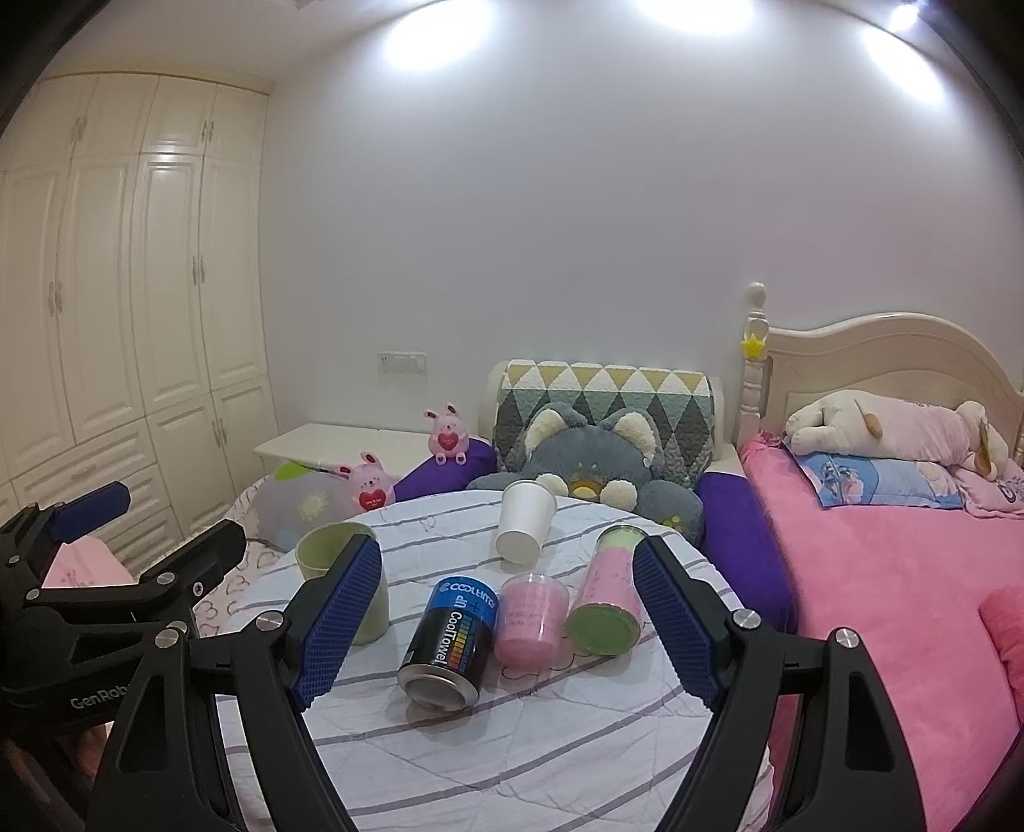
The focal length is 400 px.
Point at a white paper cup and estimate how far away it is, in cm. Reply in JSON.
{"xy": [523, 522], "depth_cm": 44.6}
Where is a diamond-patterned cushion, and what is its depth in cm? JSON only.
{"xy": [605, 396], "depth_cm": 114.4}
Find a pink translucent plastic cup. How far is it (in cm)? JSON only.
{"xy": [532, 618], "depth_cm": 30.1}
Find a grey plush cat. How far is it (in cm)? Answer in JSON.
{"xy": [589, 460], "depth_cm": 101.2}
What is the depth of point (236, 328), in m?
1.653
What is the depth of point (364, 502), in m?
0.774
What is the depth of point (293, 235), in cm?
153.6
